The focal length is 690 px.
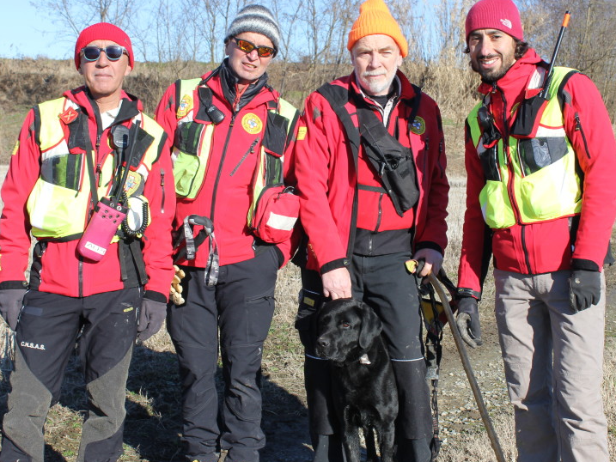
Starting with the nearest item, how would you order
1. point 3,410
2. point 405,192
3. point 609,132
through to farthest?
point 609,132 → point 405,192 → point 3,410

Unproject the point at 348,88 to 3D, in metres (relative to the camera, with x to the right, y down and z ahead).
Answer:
(0.20, -0.71, 3.44)

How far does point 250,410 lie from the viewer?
3629 mm

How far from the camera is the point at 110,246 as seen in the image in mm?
3179

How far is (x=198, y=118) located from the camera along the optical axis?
356 centimetres

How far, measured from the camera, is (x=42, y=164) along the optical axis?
10.2ft

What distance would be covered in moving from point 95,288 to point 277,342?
287cm

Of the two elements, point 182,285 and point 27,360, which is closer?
point 27,360

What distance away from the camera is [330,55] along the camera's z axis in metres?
22.7

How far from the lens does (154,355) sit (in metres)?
5.49

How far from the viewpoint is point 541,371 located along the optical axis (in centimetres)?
306

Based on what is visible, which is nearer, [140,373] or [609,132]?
[609,132]

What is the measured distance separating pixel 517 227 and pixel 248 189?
4.57 ft

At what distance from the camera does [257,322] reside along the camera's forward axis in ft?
11.9

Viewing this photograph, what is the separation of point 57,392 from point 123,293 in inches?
21.3

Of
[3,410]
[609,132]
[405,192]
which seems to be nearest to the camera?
[609,132]

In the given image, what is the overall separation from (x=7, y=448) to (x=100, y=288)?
0.78 meters

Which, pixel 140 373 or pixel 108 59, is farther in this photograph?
pixel 140 373

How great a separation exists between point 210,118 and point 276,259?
81cm

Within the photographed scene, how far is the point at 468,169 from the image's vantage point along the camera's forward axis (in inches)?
128

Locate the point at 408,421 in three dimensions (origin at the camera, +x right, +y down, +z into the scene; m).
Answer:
(0.50, 0.94, 3.40)

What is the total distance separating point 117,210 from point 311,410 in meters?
1.40

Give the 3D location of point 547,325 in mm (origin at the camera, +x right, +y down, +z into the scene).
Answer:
(1078, 423, 3072)
